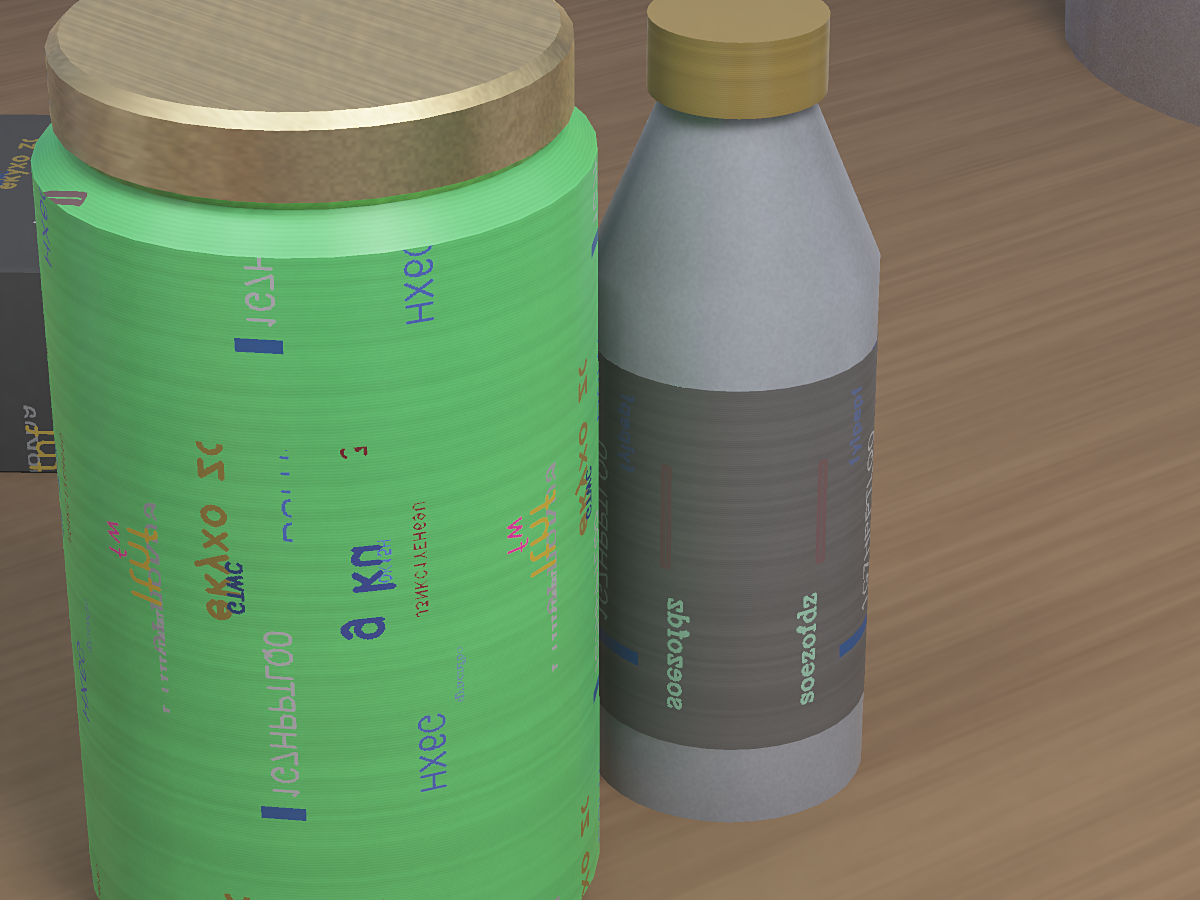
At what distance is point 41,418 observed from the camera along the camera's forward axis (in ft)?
2.296

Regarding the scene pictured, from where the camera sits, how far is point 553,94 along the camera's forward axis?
49.1 cm

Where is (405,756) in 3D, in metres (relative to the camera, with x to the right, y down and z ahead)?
(-0.030, 0.047, 0.512)

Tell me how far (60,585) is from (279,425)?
19.1 cm

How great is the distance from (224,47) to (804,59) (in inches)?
3.90

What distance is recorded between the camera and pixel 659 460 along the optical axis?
21.94 inches

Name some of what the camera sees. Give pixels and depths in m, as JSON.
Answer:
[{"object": "jar", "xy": [327, 444], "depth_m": 0.486}]

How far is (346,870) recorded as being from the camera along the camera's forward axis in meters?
0.519

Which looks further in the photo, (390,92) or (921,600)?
(921,600)

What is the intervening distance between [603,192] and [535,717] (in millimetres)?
339

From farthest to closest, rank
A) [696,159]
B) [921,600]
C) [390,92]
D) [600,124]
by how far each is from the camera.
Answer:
1. [600,124]
2. [921,600]
3. [696,159]
4. [390,92]

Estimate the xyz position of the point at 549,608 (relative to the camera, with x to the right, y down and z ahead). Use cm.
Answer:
(-0.8, 2.5, 51.9)

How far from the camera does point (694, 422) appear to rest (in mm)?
551

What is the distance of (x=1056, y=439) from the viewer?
72.0 cm

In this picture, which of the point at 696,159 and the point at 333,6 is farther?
the point at 696,159

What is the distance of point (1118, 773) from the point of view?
0.600 metres

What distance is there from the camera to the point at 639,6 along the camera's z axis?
973 mm

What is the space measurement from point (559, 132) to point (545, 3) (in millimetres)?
25
